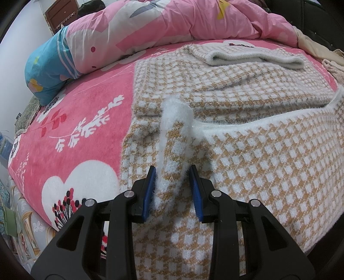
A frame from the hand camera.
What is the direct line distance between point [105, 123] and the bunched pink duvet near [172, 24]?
14.2 inches.
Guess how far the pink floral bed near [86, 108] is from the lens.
9.8 inches.
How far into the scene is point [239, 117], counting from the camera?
5.2 inches.
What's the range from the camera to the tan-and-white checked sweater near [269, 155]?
3.9 inches.
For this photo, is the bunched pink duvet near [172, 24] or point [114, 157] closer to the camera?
Point [114, 157].
